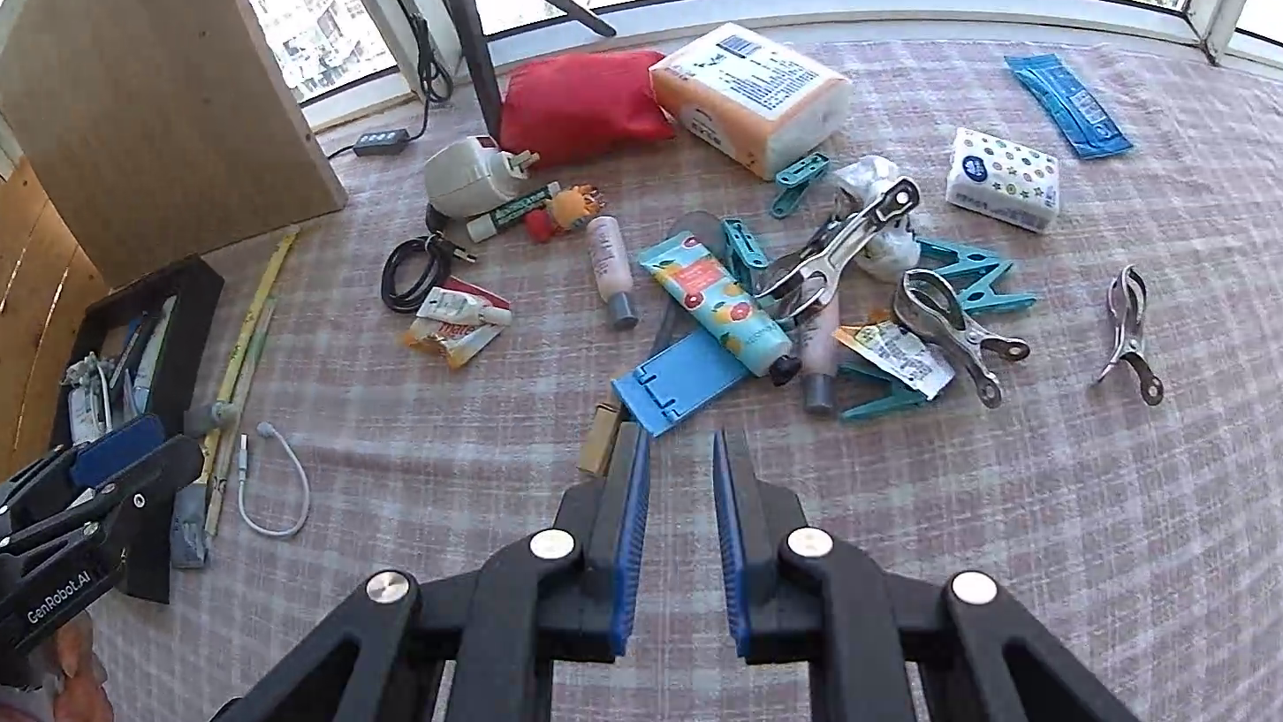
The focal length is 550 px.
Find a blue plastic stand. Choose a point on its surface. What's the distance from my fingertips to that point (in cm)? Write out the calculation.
Where the fingertips would meet: at (684, 448), depth ~ 12.9 cm
Blue plastic stand: at (675, 382), depth ~ 27.5 cm
Ahead = object depth - fingertip depth = 27.5 - 12.9 = 14.6 cm
Right of the fingertips ~ -0.4 cm
Down from the fingertips ~ 0.6 cm
Straight-line distance = sqrt(ahead**2 + right**2 + down**2) = sqrt(14.6**2 + (-0.4)**2 + 0.6**2) = 14.6 cm
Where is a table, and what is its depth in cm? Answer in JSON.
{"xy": [1121, 505], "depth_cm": 20.6}
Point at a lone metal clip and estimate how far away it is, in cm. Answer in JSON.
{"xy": [1130, 338], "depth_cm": 24.0}
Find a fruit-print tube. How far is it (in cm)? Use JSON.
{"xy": [719, 302], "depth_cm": 28.4}
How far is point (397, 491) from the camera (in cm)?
27.6
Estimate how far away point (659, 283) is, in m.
0.31
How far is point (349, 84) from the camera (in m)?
0.48
